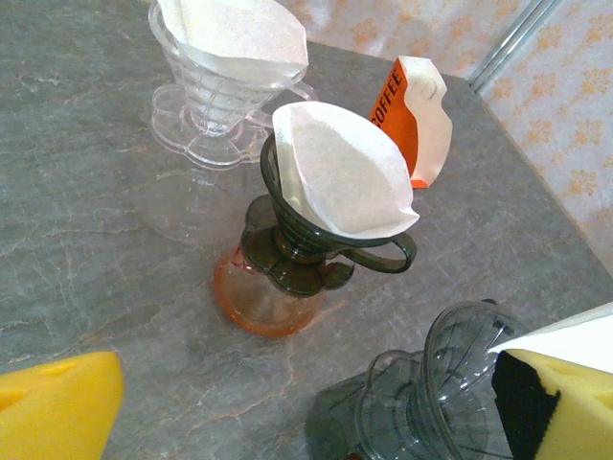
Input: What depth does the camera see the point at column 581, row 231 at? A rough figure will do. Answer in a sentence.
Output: The distance from the camera to the point at column 581, row 231 is 0.72 metres.
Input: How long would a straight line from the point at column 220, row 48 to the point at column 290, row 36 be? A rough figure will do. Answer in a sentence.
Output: As the crow flies, the point at column 220, row 48 to the point at column 290, row 36 is 0.06 metres.
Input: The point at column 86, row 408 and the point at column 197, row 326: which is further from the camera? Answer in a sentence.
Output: Of the pair the point at column 86, row 408 and the point at column 197, row 326, the one farther out is the point at column 197, row 326.
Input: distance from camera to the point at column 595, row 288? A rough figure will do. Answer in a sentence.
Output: The distance between the lens and the point at column 595, row 288 is 0.59 metres.
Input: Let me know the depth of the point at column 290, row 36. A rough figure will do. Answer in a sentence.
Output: The depth of the point at column 290, row 36 is 0.25 metres.
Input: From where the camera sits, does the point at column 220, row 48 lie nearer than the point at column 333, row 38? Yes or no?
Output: Yes.
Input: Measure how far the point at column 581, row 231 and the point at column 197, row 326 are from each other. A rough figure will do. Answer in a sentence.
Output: From the point at column 581, row 231 to the point at column 197, row 326 it is 0.75 metres.
